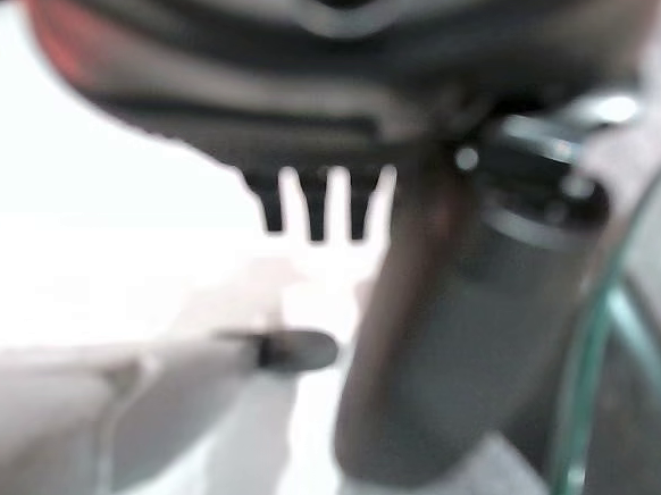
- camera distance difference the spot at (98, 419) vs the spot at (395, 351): 0.072 meters.
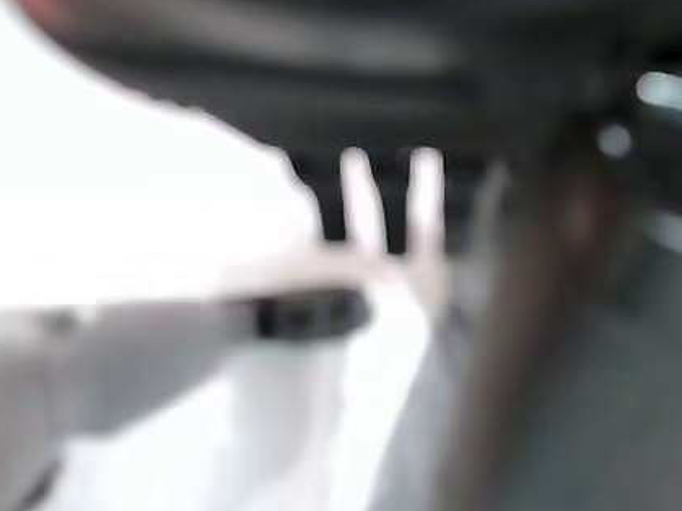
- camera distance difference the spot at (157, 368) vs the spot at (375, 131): 0.221 meters.
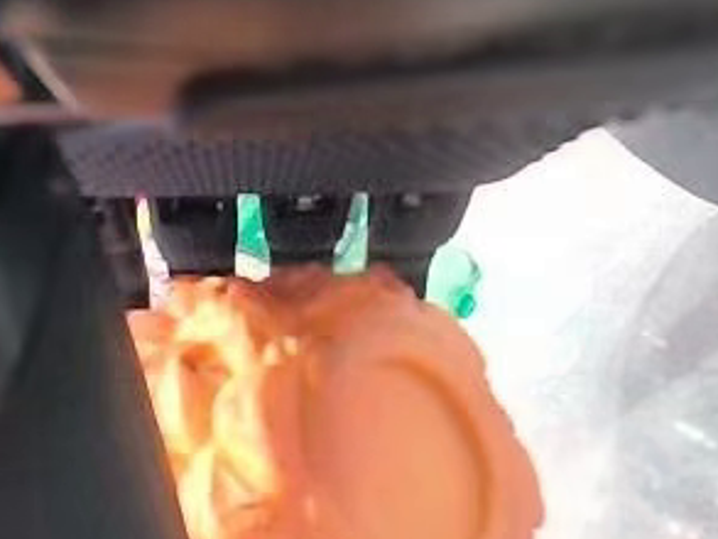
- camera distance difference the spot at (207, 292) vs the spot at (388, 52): 0.063 meters.
